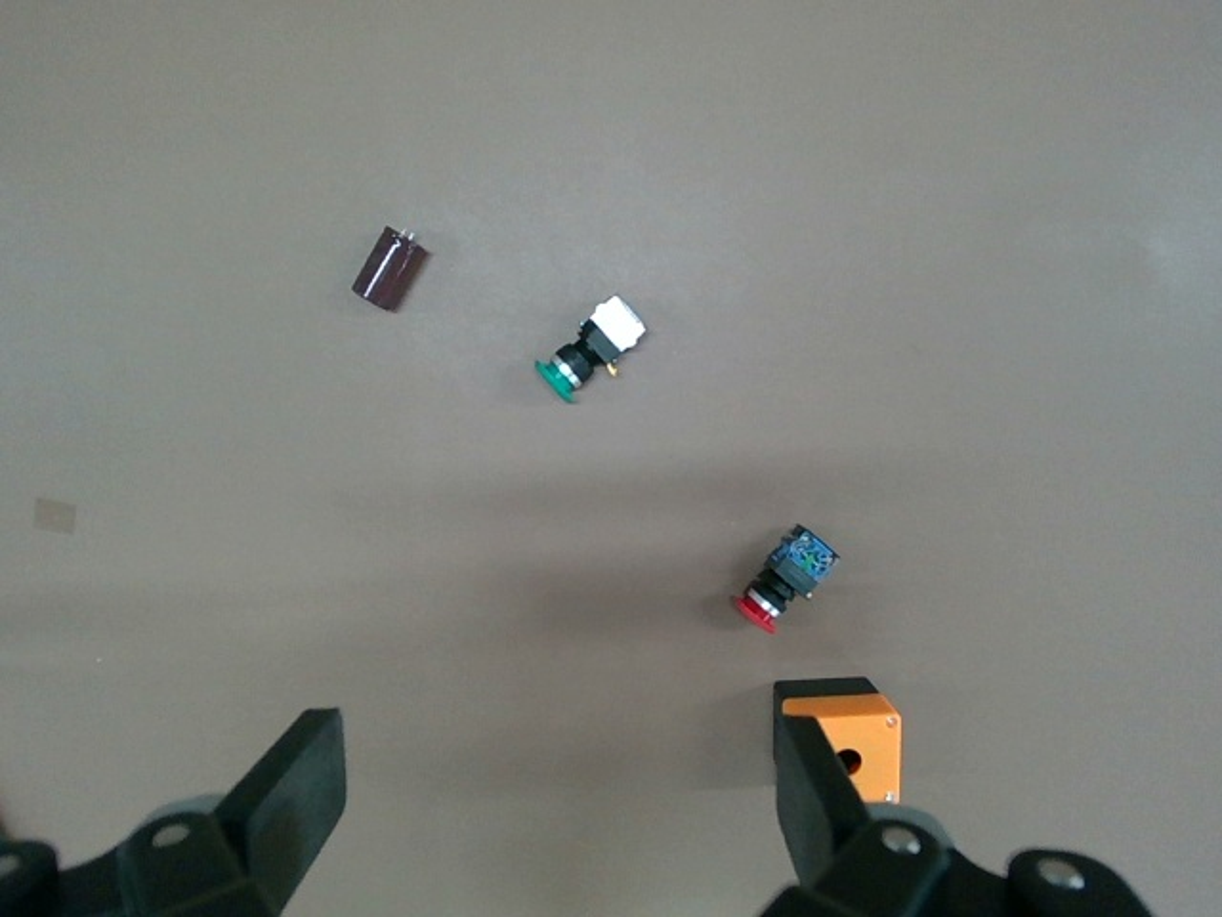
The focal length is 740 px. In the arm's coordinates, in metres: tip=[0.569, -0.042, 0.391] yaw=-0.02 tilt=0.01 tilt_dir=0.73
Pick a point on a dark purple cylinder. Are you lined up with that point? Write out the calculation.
Dark purple cylinder: at (396, 258)
Spot straight below the gripper: (592, 483)
Offset right in the picture ≈ -0.133 m
Offset up in the picture ≈ 0.161 m
Picture right, in the arm's axes = (cos(yaw), sin(yaw)) = (cos(-0.02), sin(-0.02)) = (1.000, -0.020)
Picture up, in the arm's axes = (-sin(yaw), cos(yaw)) = (0.020, 1.000)
Move = offset right × picture right + offset up × picture up = -0.133 × (1.000, -0.020) + 0.161 × (0.020, 1.000) = (-0.130, 0.164) m
Goal = tip + move = (0.569, -0.042) + (-0.130, 0.164) = (0.439, 0.122) m
Distance to move = √((-0.130)² + 0.164²) = 0.209 m
Lined up (within 0.02 m)? 0.209 ≥ 0.02, so no
